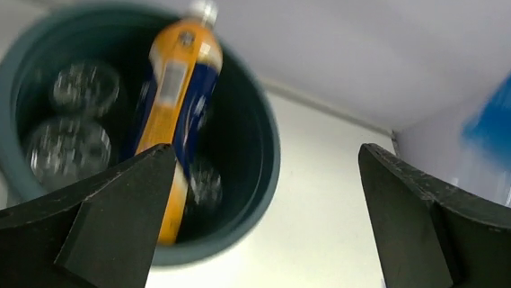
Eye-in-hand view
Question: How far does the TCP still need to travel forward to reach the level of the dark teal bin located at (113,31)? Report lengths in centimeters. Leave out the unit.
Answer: 17.6

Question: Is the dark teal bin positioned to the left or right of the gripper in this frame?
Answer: left

